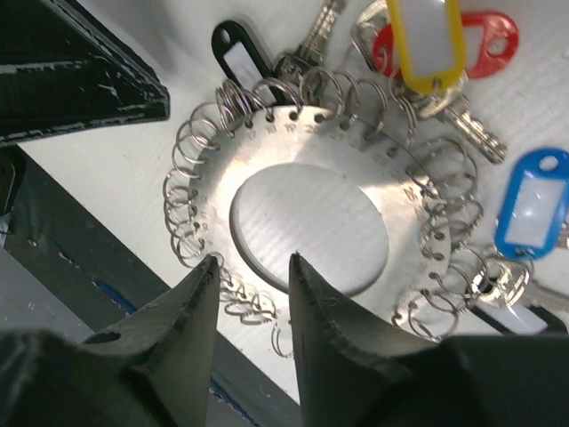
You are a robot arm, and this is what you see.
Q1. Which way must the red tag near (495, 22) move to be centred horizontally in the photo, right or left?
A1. Left

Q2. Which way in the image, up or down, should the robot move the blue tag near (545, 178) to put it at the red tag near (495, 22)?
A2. Up

